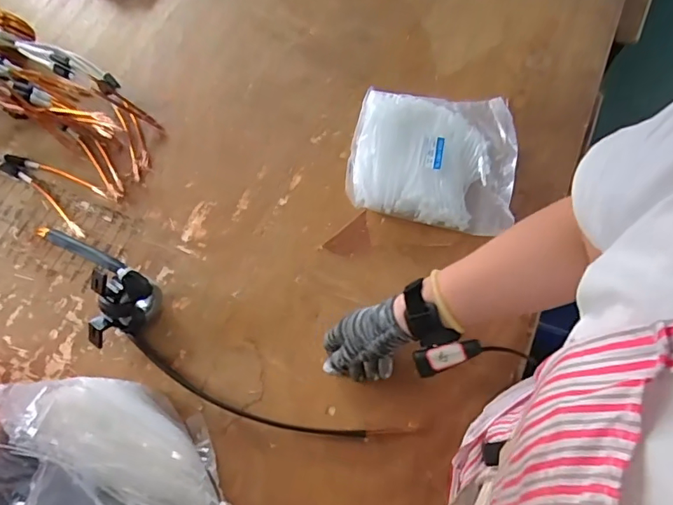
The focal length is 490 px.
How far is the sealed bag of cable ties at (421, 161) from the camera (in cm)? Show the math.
Opposite edges: (346, 163), (517, 163)
True size: about 24.8 cm
Apparent size = 517 - 346 = 171 px
Depth = focal length * true size / apparent size = 490 * 24.8 / 171 = 71.1 cm
